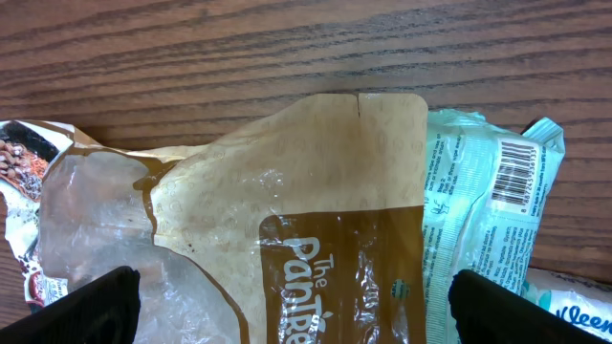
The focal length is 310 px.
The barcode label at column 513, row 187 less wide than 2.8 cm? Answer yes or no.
Yes.
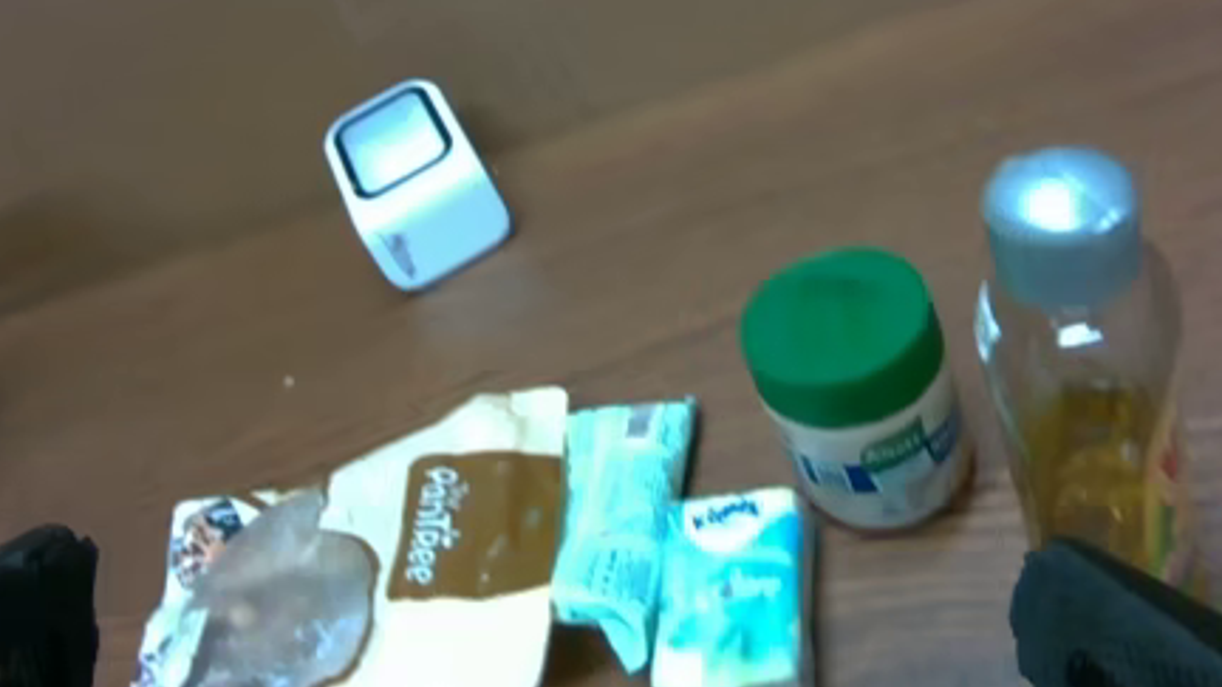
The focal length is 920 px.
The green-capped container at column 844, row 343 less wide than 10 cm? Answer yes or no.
Yes.
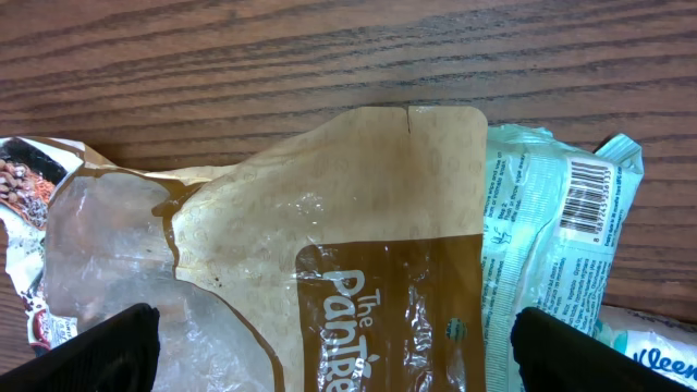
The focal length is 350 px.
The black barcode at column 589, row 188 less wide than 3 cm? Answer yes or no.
Yes.
